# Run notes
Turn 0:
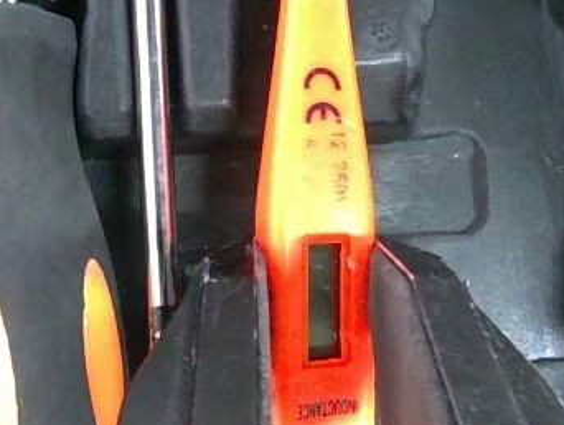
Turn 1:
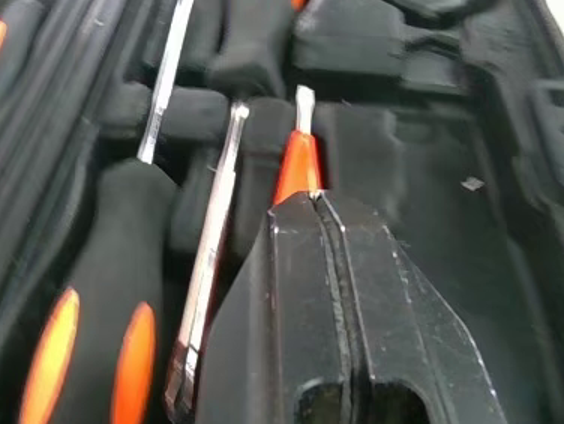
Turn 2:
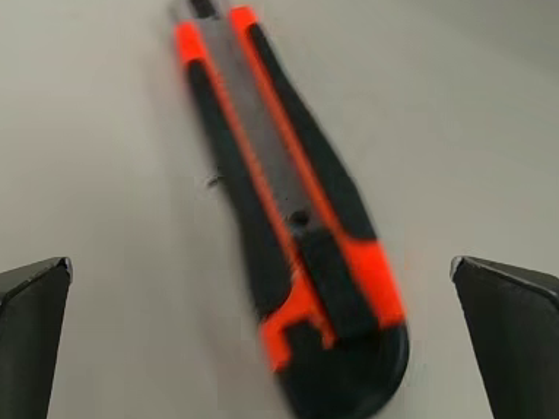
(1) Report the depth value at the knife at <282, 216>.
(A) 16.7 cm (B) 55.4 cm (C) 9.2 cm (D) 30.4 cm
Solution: (A) 16.7 cm
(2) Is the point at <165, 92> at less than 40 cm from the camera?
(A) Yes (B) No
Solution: (A) Yes
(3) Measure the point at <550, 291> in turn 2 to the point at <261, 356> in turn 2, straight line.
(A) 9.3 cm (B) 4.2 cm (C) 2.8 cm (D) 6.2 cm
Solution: (A) 9.3 cm
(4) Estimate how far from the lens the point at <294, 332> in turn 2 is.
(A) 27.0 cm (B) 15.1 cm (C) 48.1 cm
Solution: (B) 15.1 cm
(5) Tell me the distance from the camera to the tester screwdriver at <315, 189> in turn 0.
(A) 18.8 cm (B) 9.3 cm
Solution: (B) 9.3 cm
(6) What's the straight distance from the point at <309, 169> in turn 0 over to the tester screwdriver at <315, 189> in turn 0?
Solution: 0.3 cm.
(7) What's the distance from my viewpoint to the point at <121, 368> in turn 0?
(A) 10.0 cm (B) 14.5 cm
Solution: (A) 10.0 cm
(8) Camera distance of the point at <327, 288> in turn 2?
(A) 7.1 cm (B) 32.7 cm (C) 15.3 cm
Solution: (C) 15.3 cm
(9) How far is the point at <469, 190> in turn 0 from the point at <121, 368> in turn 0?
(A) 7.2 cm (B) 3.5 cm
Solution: (A) 7.2 cm
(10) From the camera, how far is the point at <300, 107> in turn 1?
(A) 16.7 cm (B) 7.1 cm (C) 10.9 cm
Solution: (A) 16.7 cm
